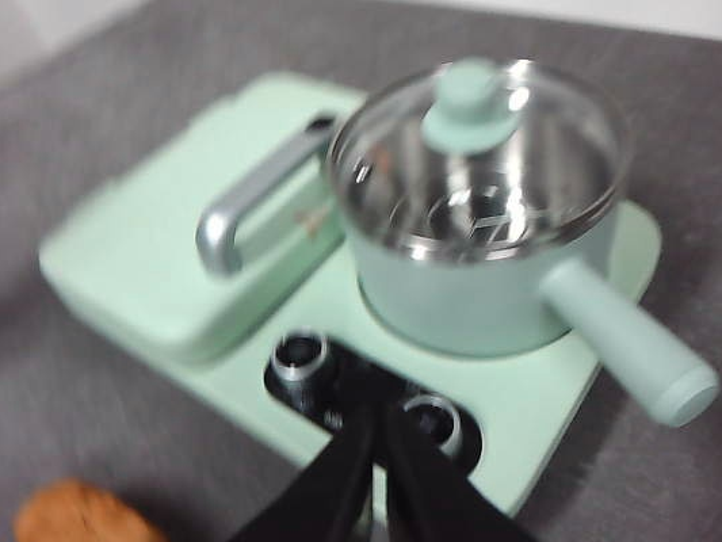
> how far ahead of the gripper tips is the orange-brown oval potato at 81,538 along its axis
(Unit: cm)
approx. 14.7 cm
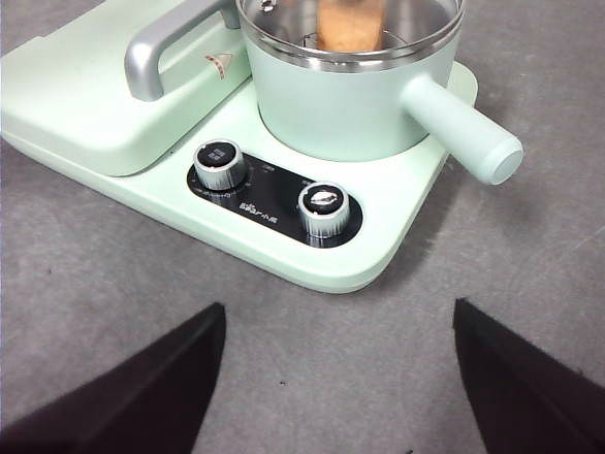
> how far ahead of the gripper tips is the lid at 69,103 along its axis
(Unit: cm)
approx. 24.4 cm
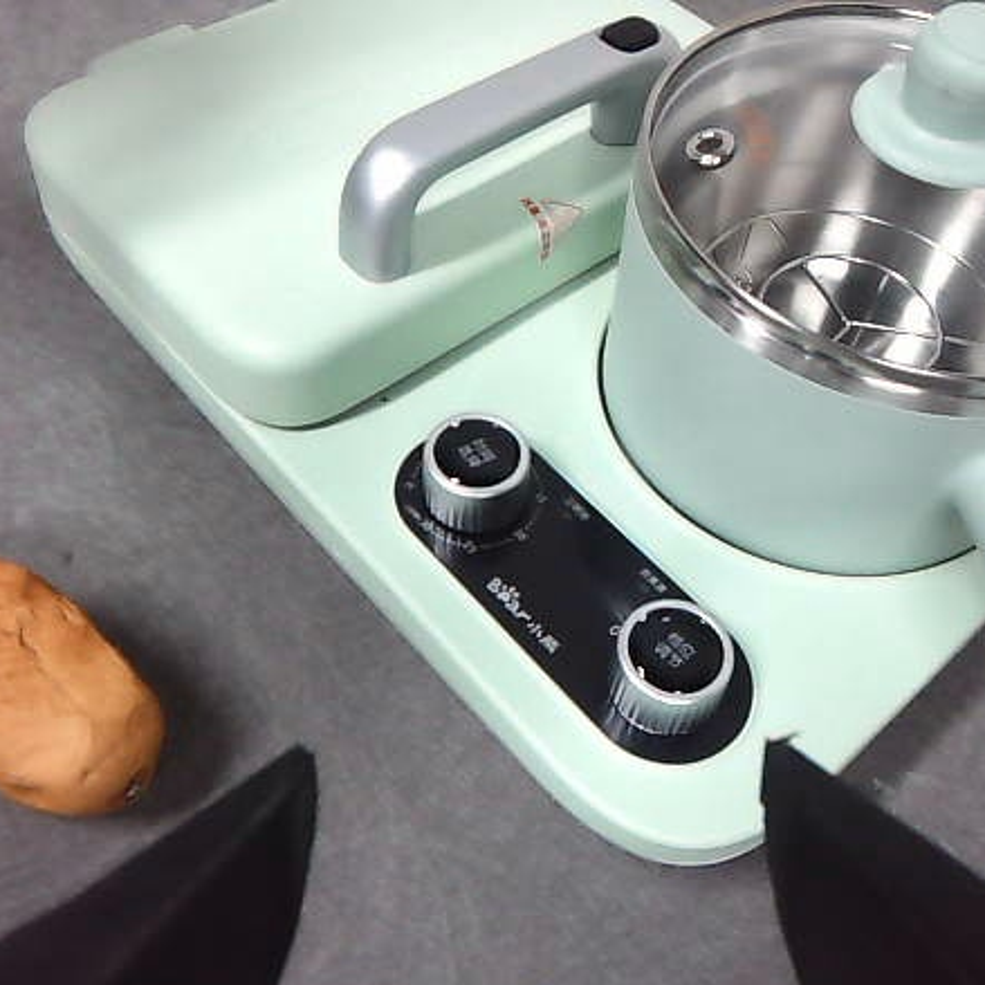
> how far ahead of the gripper tips is the orange-brown oval potato at 3,660 along its axis
(Unit: cm)
approx. 15.8 cm
